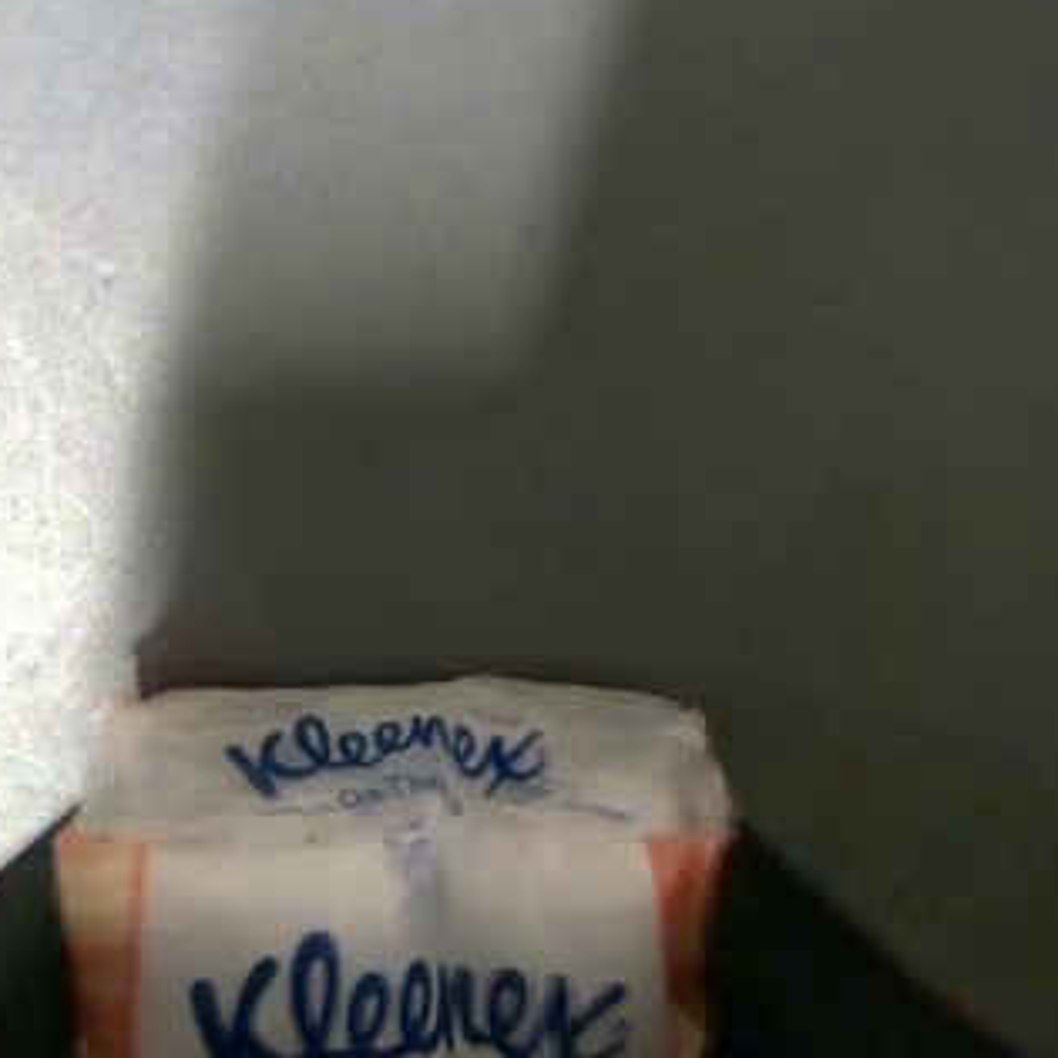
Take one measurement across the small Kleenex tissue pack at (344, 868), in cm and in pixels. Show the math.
Physical size ≈ 4.5 cm
Opposite edges: (58, 868), (717, 868)
Size in the image = 717 - 58 = 659 px
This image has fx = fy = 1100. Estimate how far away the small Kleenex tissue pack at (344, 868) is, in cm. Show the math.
Distance = focal length × physical size / size in the image = 1100 × 4.5 / 659 = 7.5 cm
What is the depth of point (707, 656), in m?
0.096
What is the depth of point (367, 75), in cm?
8.3
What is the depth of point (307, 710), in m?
0.085
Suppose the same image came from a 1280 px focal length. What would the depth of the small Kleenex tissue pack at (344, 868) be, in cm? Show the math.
Distance = focal length × physical size / size in the image = 1280 × 4.5 / 659 = 8.7 cm
